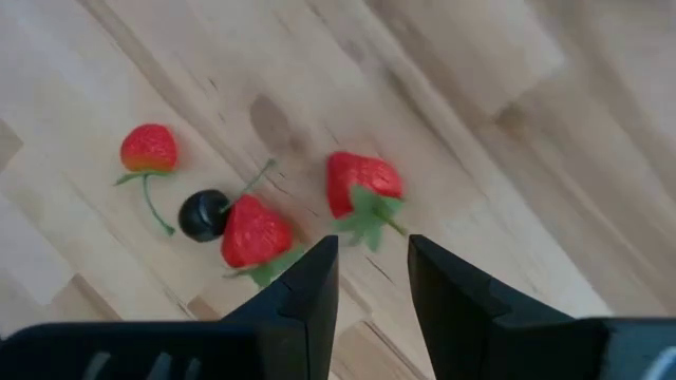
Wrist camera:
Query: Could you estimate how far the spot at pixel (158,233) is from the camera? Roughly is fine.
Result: I'd say 19cm.
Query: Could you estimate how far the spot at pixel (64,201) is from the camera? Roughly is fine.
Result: I'd say 19cm.
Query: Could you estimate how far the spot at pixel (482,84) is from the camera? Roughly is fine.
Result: I'd say 14cm.
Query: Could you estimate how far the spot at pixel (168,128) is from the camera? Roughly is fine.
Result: I'd say 17cm.
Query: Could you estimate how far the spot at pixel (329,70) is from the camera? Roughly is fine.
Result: I'd say 15cm.
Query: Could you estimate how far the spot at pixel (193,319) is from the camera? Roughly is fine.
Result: I'd say 20cm.
